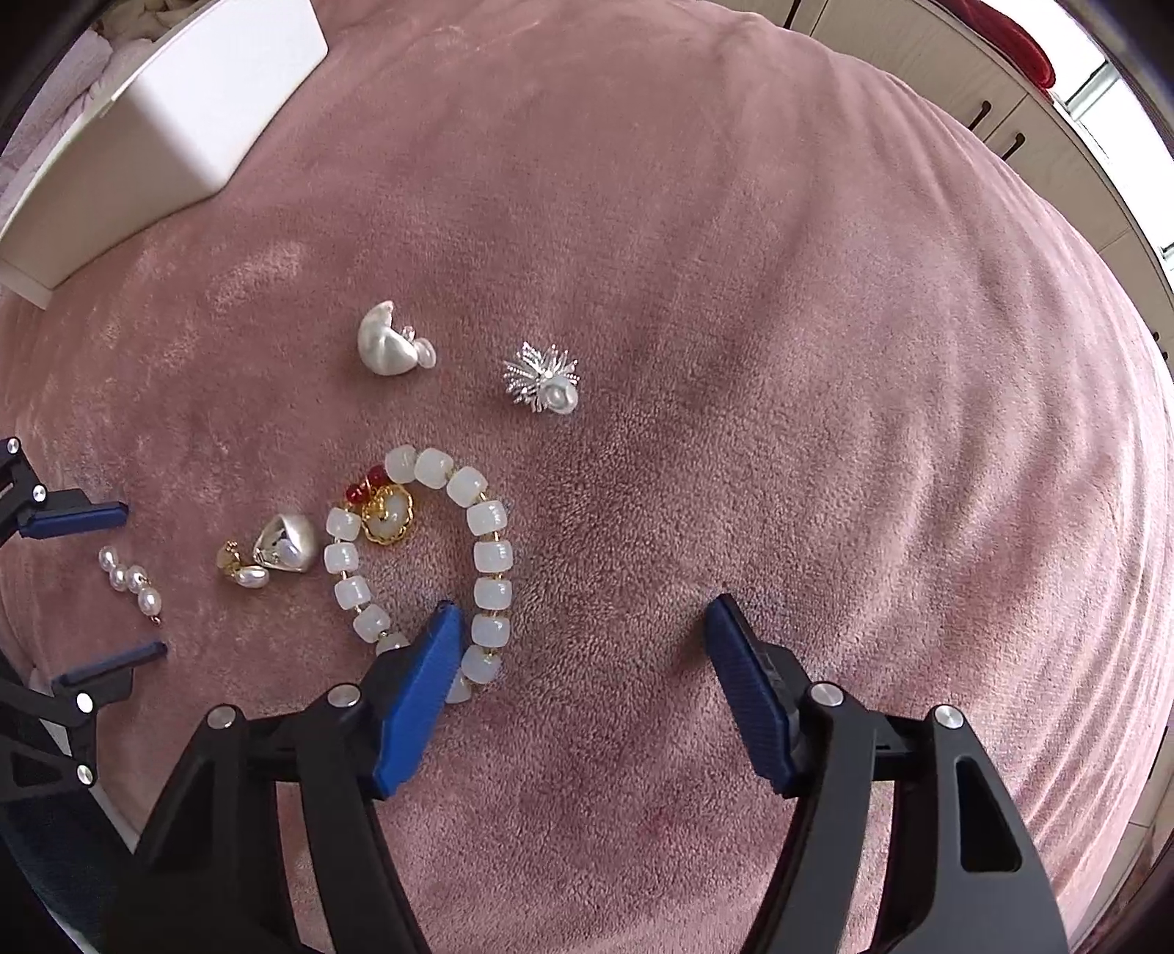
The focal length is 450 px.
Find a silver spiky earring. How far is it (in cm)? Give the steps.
Pixel: (544, 376)
Edges: (504, 373), (578, 383)
Size in pixels = sqrt((578 - 504)^2 + (383 - 373)^2) = 75 px
Actual size: about 2.1 cm
Depth = focal length * actual size / size in pixels = 450 * 2.1 / 75 = 12.6 cm
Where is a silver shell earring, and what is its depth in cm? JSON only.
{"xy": [285, 545], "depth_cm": 11.0}
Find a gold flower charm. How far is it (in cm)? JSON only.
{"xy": [387, 516], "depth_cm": 11.7}
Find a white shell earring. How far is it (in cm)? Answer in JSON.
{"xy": [386, 342], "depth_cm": 11.7}
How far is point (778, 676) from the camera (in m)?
0.078
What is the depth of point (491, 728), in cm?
10.6
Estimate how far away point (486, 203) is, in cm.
13.0
